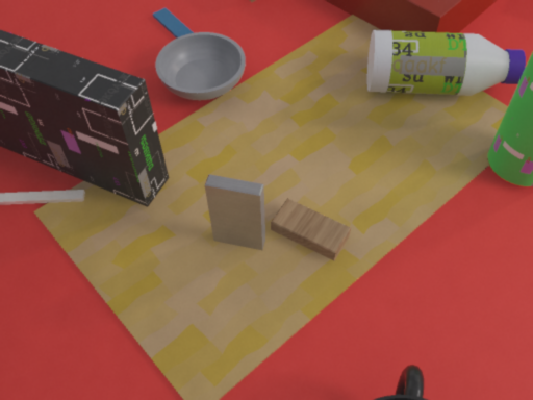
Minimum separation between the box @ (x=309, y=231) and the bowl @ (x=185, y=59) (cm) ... 12.4
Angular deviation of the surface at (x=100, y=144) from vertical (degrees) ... 0
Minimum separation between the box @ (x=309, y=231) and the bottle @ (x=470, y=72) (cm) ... 13.6
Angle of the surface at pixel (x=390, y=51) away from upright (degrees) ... 60
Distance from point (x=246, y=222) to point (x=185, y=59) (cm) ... 21.7
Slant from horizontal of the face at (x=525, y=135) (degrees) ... 90
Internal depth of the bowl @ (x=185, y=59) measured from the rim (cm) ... 2.0
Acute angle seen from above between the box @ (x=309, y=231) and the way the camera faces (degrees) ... 58
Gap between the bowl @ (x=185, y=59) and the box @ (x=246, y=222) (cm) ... 12.9
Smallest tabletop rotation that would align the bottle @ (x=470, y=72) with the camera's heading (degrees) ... 84
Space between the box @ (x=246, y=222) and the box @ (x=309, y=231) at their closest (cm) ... 1.0
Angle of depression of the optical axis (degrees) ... 54
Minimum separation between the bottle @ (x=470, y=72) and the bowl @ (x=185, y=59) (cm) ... 11.3
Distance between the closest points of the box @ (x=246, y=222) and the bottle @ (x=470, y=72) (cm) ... 17.0
